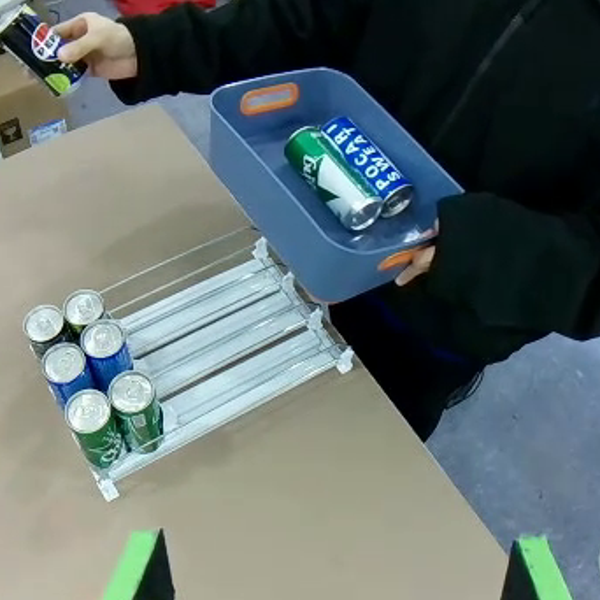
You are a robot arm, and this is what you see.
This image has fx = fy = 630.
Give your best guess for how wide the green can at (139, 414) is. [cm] 5.0 cm
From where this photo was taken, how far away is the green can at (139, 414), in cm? 67.7 cm
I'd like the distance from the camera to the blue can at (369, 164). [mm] 698 mm
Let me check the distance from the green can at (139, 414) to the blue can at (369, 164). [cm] 38.4 cm
